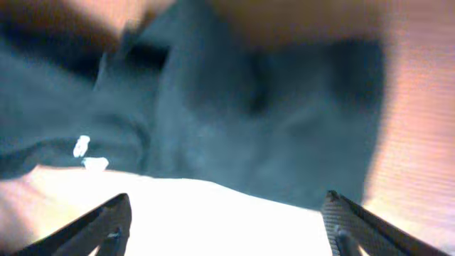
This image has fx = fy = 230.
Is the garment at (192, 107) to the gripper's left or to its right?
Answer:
My answer: left.
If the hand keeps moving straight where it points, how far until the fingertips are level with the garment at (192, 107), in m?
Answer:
The garment at (192, 107): 0.098 metres.
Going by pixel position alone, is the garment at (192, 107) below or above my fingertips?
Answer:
In the shot, the garment at (192, 107) is above the fingertips.
